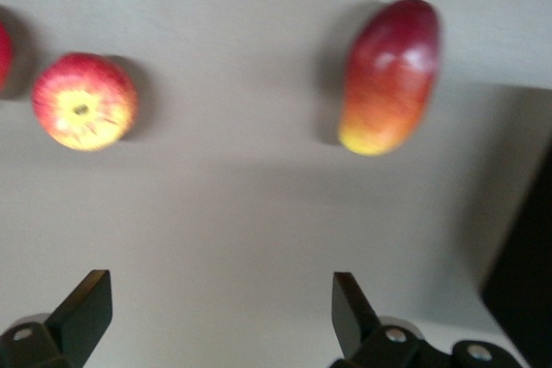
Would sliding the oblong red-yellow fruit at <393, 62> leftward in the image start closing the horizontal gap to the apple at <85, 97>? yes
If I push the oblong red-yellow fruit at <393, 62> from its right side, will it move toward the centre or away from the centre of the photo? toward the centre
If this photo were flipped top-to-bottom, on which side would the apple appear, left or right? left
